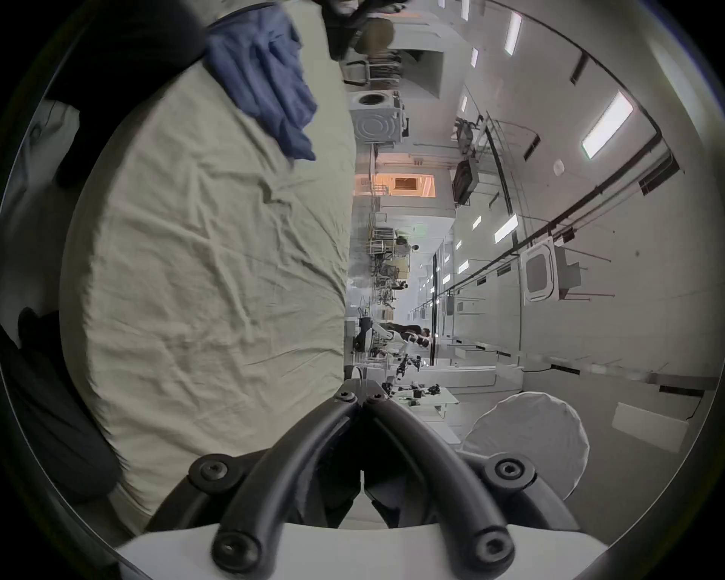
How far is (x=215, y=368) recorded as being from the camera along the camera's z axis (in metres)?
0.261

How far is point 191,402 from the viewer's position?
205mm

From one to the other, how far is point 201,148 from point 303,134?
0.820ft

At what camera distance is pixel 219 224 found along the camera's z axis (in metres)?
0.235

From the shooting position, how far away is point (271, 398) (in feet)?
1.446

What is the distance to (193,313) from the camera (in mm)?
216

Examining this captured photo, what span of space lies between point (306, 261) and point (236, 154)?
13.40 inches

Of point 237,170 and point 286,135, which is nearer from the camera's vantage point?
point 237,170

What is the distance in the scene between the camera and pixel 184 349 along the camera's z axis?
0.662 ft

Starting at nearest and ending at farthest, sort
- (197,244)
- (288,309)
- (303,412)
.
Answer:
(197,244)
(288,309)
(303,412)

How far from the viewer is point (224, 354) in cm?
28.1

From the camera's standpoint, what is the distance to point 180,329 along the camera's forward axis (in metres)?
0.195

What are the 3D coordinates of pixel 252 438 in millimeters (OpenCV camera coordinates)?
(-241, 324, 356)

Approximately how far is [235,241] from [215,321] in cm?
11.9

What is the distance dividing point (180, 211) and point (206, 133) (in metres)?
0.099

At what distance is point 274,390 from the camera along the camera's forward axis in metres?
0.454

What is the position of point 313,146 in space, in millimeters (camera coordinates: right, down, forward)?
(-118, -348, 435)

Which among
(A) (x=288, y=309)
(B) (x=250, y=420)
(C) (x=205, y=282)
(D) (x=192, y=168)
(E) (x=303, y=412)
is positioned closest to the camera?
(D) (x=192, y=168)

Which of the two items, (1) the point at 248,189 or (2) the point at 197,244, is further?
(1) the point at 248,189

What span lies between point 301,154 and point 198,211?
262 mm

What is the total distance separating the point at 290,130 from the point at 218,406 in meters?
0.493

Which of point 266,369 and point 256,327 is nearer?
point 256,327

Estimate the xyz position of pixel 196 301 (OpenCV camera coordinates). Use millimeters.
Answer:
(-211, 14, 220)
